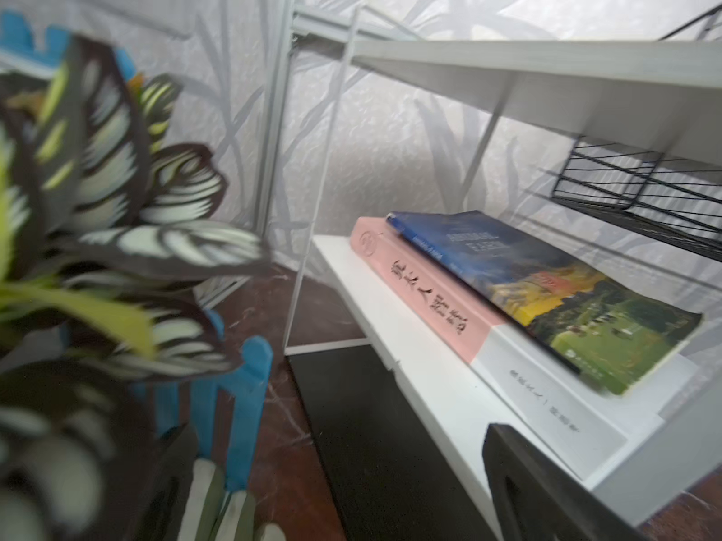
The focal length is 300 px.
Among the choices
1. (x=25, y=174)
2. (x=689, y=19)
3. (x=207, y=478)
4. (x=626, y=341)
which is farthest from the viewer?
(x=689, y=19)

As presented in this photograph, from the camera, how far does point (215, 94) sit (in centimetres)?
38.4

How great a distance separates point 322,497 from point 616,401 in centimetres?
24.5

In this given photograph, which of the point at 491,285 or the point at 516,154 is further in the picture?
the point at 516,154

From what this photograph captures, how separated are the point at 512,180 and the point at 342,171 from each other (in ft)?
0.903

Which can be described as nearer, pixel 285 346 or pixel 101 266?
pixel 101 266

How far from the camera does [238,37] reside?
0.389m

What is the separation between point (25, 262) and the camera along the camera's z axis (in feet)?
0.201

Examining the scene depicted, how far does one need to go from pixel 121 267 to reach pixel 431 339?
20.6cm

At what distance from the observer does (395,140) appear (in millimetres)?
502

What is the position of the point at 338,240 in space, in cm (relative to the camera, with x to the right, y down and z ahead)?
(-2.7, -3.2, 34.0)

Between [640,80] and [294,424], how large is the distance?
35.7cm

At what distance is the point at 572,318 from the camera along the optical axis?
0.213 meters

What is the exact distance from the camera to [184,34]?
0.315 m

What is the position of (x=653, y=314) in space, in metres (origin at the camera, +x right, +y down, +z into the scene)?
(0.219, 0.031, 0.245)

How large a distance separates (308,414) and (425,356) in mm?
194

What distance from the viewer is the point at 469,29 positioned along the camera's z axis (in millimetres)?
428

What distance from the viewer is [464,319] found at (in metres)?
0.225

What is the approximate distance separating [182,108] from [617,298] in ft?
1.542

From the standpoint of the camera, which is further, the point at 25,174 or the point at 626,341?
the point at 626,341

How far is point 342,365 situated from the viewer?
0.428 metres

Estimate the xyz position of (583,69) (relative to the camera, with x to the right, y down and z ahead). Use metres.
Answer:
(0.081, -0.070, 0.118)

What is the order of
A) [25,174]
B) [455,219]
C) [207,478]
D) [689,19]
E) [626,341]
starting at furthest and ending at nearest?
[689,19], [455,219], [207,478], [626,341], [25,174]
